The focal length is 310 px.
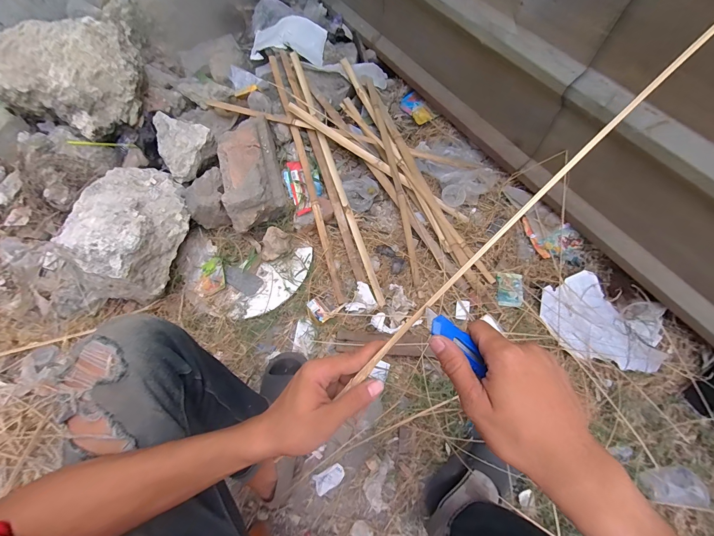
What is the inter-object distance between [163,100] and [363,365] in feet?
3.769

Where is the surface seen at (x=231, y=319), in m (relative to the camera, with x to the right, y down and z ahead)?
(-0.336, 0.138, 0.830)

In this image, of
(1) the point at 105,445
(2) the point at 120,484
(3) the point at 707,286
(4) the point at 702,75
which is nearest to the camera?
(2) the point at 120,484

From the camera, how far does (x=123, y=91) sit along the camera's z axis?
0.879m

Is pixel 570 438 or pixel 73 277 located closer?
pixel 570 438

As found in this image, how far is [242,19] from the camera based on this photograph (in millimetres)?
1216

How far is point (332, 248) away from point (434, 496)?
64.4 centimetres

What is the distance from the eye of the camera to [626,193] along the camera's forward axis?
780 mm

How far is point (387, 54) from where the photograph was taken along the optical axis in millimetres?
1141

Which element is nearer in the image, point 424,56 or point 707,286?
point 707,286

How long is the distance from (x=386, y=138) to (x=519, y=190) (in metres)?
0.431

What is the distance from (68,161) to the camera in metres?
0.868

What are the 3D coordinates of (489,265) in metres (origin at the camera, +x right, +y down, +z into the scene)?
(0.369, -0.008, 0.866)

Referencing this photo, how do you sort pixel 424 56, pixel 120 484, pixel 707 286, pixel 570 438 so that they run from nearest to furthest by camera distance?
pixel 570 438 → pixel 120 484 → pixel 707 286 → pixel 424 56

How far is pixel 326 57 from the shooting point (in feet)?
3.779

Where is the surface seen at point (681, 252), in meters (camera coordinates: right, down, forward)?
(0.784, -0.038, 0.751)

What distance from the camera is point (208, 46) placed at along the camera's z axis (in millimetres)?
1081

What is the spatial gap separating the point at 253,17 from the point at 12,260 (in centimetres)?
114.4

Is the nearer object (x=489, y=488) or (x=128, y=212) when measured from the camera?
(x=489, y=488)

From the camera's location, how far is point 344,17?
1.220 meters

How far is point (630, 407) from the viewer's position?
70.3 cm

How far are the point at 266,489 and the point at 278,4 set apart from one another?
60.51 inches

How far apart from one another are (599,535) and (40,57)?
139.1cm
